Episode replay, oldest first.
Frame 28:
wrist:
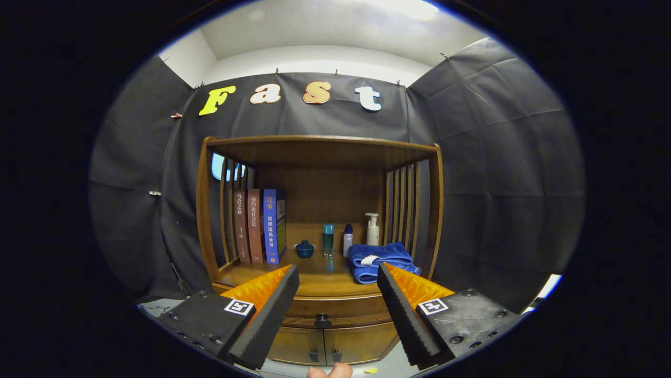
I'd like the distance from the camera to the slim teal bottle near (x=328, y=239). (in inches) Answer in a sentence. Seen from the camera, the slim teal bottle near (x=328, y=239) lies at a depth of 22.4 inches.
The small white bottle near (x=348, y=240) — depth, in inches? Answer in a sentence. Measured from the camera, the small white bottle near (x=348, y=240) is 22.5 inches away.
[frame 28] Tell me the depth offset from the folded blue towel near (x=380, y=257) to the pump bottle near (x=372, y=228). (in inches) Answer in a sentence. Taking the folded blue towel near (x=380, y=257) as the reference, the pump bottle near (x=372, y=228) is farther away by 6.5 inches.
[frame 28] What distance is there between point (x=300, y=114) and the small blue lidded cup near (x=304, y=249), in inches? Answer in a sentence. The distance from point (x=300, y=114) to the small blue lidded cup near (x=304, y=249) is 35.7 inches.
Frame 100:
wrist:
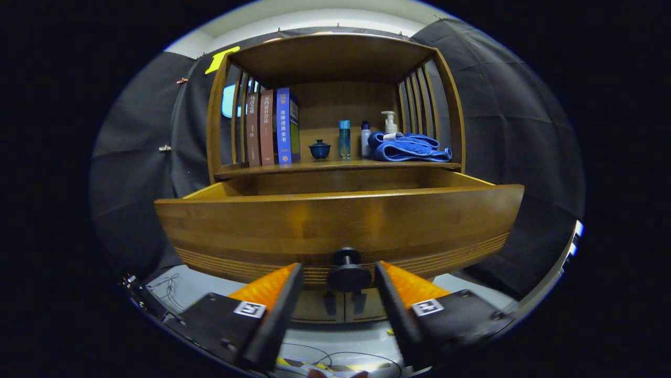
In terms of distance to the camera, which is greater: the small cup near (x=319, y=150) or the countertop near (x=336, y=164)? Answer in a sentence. Out of the small cup near (x=319, y=150) and the countertop near (x=336, y=164), the one further from the camera is the small cup.
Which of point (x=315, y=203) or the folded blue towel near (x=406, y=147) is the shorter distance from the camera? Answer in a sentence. Between point (x=315, y=203) and the folded blue towel near (x=406, y=147), the one closer to the camera is point (x=315, y=203).
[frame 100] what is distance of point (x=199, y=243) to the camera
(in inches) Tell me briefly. Along the camera's viewing axis, point (x=199, y=243) is 6.4 inches out.
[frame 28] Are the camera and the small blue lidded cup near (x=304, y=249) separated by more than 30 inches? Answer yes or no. No
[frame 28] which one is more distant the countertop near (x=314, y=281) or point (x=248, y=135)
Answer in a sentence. As for the countertop near (x=314, y=281) and point (x=248, y=135), the farther away is point (x=248, y=135).
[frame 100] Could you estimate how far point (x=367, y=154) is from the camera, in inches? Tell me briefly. The z-distance from the camera to point (x=367, y=154) is 21.3 inches.
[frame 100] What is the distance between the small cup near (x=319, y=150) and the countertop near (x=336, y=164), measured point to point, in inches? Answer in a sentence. The vector from the small cup near (x=319, y=150) to the countertop near (x=336, y=164) has a length of 9.3 inches.
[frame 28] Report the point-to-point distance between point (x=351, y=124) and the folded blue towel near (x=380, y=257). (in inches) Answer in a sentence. The estimated distance from the folded blue towel near (x=380, y=257) to point (x=351, y=124) is 35.7 inches.
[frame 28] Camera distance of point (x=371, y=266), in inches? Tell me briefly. Along the camera's viewing axis, point (x=371, y=266) is 15.4 inches out.
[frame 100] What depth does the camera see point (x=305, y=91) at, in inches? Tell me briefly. The image puts point (x=305, y=91) at a depth of 21.5 inches.
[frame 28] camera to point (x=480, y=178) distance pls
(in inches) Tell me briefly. Point (x=480, y=178) appears at a camera distance of 24.0 inches.
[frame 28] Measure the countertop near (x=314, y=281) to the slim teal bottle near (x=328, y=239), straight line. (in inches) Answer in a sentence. The real-world distance between the countertop near (x=314, y=281) and the slim teal bottle near (x=328, y=239) is approximately 7.7 inches.
